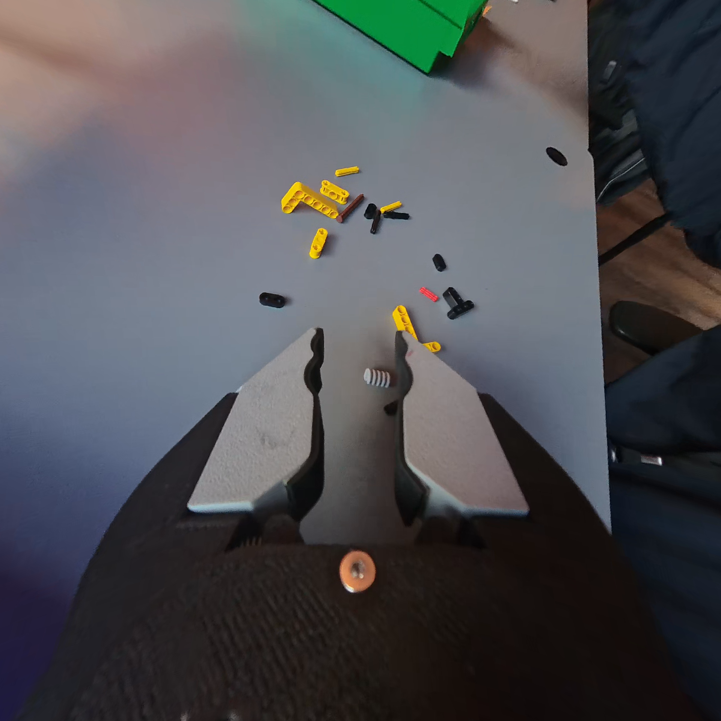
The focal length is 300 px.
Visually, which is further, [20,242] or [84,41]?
[84,41]

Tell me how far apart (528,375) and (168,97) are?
1.174ft

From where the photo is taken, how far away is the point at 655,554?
9.64 inches

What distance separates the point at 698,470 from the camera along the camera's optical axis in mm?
255

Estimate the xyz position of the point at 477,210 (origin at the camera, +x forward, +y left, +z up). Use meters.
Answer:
(0.305, -0.118, 0.151)

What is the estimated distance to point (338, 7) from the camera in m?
0.356

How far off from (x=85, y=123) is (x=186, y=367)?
0.191 meters

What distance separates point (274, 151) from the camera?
250mm

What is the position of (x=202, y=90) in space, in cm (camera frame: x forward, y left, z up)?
(25.0, 13.1, 22.4)

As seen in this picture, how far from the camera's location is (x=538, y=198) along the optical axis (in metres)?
0.350

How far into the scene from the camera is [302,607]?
0.046 meters

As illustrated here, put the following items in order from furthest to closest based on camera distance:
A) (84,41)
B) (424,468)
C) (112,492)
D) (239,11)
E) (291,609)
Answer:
(239,11) → (84,41) → (112,492) → (424,468) → (291,609)

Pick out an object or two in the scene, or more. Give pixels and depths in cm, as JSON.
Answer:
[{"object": "short red axle", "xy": [428, 294], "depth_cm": 23.7}, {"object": "yellow L-shaped beam", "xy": [308, 200], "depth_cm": 22.2}, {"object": "grey table", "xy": [156, 273], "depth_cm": 18.1}]

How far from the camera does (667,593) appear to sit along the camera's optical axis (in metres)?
0.234

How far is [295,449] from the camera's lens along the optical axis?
75mm

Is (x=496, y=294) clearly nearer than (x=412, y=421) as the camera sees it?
No

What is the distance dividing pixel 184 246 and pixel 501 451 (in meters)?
0.212

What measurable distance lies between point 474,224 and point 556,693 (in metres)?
0.322
